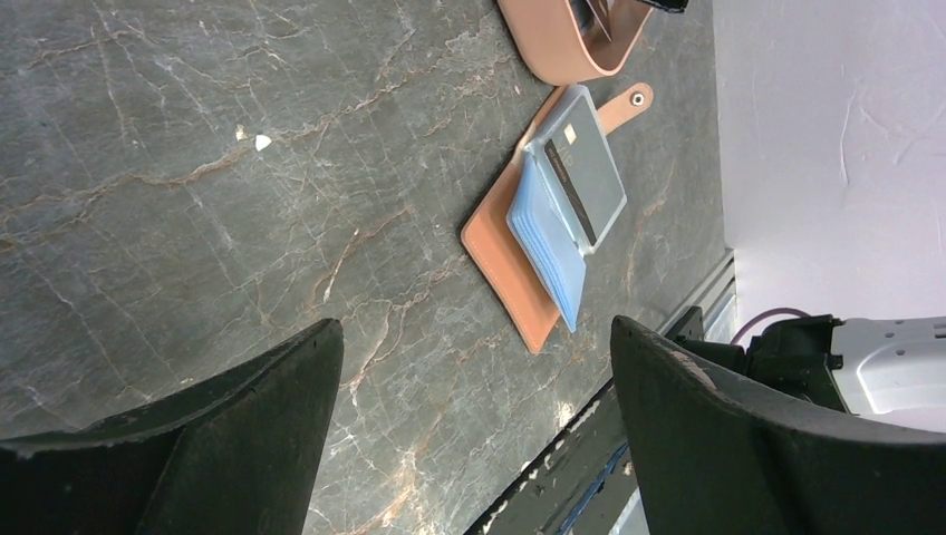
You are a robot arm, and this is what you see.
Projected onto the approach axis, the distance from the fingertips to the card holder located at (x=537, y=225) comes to 9.3 cm.
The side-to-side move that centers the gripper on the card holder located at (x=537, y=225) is 3.1 cm to the right.
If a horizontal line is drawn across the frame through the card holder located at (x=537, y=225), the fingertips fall below it.
